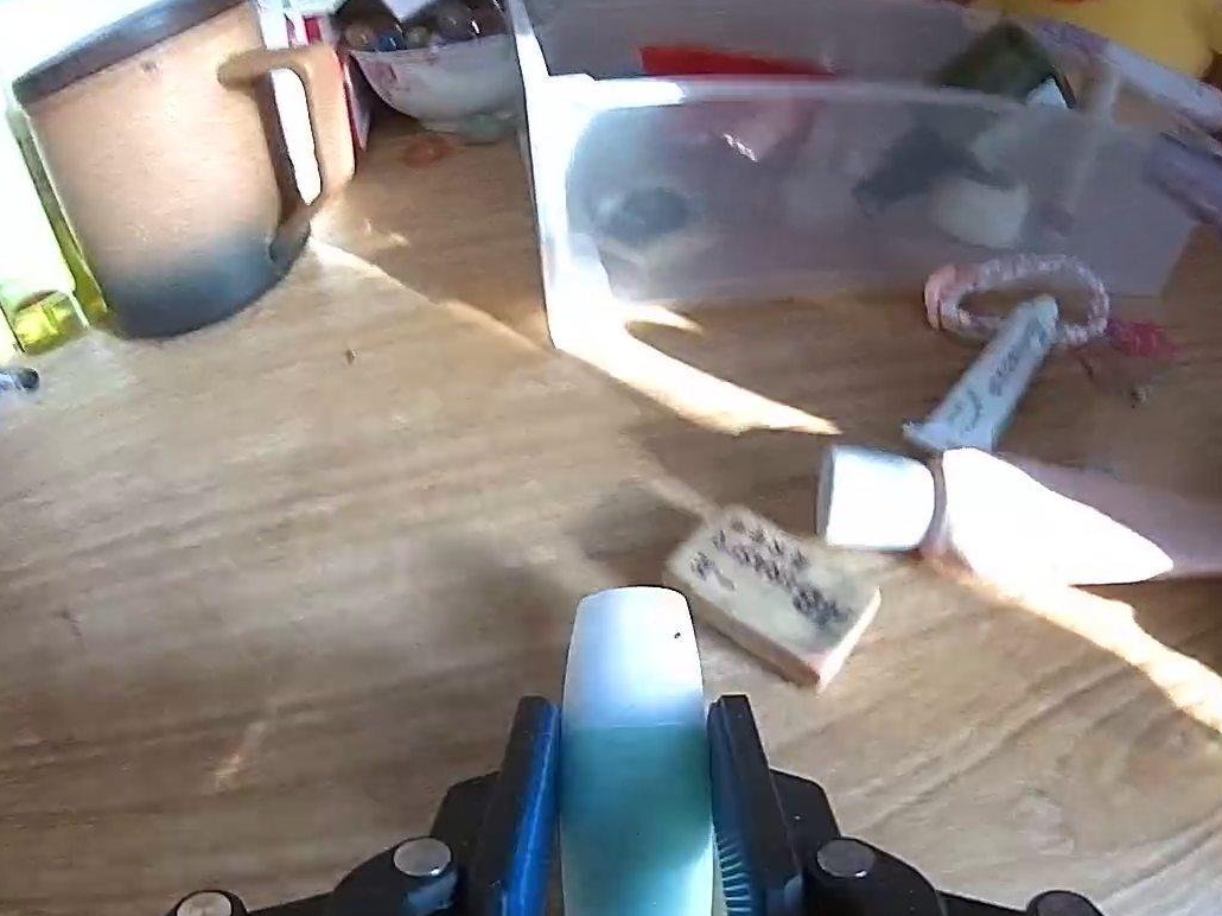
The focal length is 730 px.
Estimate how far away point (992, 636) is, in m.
0.147
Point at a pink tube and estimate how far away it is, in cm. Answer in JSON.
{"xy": [1054, 516], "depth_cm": 14.3}
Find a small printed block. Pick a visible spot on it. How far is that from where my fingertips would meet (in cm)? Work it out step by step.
Where the fingertips would meet: at (635, 728), depth ≈ 13.1 cm
Small printed block: at (774, 589), depth ≈ 14.3 cm
Ahead = object depth − fingertip depth = 14.3 − 13.1 = 1.2 cm
Right of the fingertips ≈ 2.7 cm
Down from the fingertips ≈ -2.5 cm
Straight-line distance = √(ahead² + right² + down²) = √(1.2² + 2.7² + (-2.5)²) = 3.9 cm
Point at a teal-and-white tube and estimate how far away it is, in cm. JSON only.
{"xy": [635, 718], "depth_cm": 11.3}
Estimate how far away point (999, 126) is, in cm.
16.8
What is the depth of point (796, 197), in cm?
18.4
